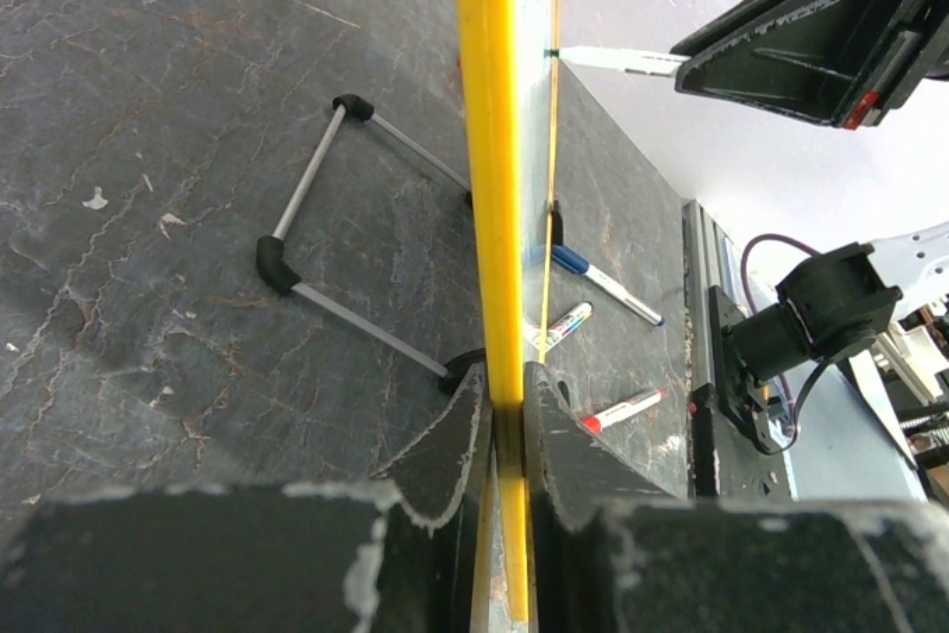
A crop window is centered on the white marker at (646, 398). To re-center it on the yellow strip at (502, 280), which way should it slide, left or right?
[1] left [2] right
[1]
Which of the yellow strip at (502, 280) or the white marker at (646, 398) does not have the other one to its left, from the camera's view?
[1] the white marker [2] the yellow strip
[2]
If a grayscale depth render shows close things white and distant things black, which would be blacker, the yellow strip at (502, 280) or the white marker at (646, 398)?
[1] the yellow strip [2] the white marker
[2]
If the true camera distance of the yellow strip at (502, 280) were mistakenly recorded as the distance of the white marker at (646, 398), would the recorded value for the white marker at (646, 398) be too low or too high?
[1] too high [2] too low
[2]
